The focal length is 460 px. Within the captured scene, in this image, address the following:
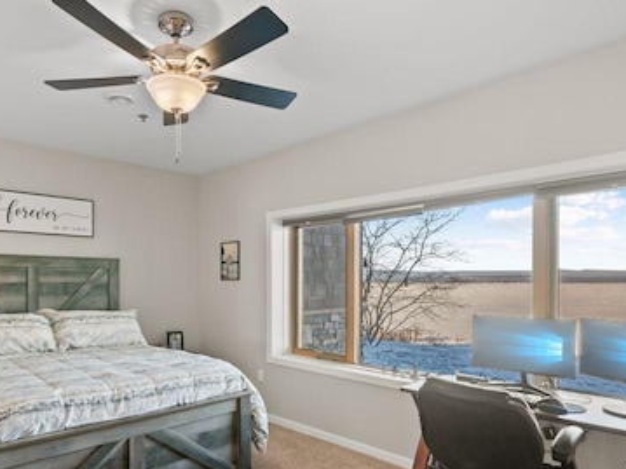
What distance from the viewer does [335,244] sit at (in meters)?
4.25

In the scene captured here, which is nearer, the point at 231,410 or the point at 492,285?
the point at 231,410

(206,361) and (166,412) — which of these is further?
(206,361)

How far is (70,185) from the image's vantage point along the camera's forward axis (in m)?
4.22

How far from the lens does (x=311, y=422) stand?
3952 mm

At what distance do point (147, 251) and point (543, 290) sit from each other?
11.9ft

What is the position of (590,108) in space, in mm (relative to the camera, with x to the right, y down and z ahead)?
(1457, -647, 2809)

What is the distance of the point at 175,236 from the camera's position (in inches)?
198

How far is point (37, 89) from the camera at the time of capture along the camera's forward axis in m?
2.92

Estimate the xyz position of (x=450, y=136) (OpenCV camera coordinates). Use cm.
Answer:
(88, -62, 333)

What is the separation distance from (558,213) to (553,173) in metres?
0.31

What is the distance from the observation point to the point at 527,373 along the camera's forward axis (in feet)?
9.24

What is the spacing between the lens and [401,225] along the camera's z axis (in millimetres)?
3890

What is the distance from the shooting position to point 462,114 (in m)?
3.28

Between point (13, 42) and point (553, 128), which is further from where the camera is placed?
point (553, 128)

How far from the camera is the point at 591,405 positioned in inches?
97.4

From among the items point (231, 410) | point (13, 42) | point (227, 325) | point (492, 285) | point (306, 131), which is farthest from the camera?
point (227, 325)

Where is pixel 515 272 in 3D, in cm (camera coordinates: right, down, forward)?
(129, 28, 322)

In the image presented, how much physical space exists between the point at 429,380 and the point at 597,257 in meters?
1.50

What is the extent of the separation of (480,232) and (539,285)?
1.86 ft

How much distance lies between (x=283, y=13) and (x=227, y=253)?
9.69 ft

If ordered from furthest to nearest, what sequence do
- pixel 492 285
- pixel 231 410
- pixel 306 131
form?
pixel 306 131, pixel 492 285, pixel 231 410

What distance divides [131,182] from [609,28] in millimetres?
3961
